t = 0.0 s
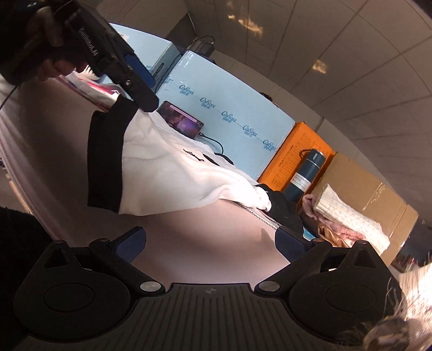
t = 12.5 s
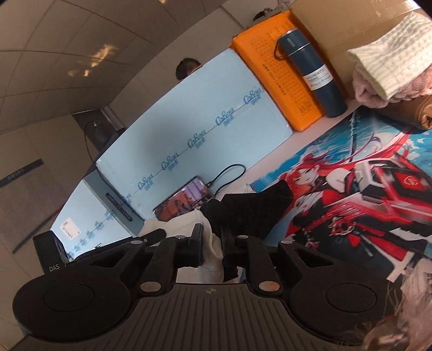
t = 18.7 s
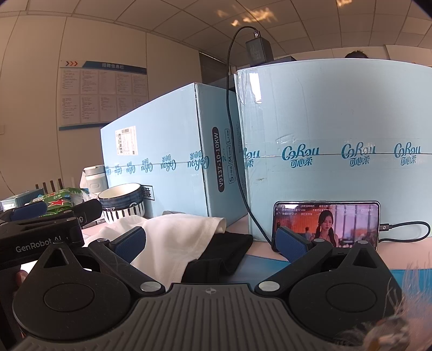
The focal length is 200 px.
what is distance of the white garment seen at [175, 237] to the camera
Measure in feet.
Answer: 0.9
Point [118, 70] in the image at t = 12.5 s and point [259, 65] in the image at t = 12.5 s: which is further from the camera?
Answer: point [118, 70] in the image at t = 12.5 s
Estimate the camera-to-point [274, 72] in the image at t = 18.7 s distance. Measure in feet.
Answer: 0.8
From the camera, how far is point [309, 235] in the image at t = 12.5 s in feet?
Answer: 0.6
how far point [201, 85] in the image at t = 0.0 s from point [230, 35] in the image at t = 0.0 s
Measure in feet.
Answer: 11.1
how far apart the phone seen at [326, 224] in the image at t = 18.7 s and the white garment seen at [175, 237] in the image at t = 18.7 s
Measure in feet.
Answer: 0.7
